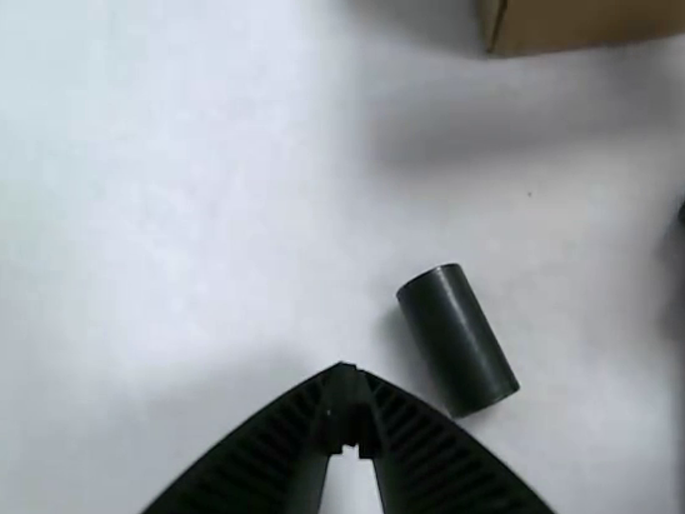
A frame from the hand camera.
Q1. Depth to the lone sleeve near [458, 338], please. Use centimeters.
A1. 13.4 centimeters

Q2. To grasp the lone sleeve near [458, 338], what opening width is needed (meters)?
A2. 0.017 meters

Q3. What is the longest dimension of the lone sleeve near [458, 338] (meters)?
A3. 0.035 meters

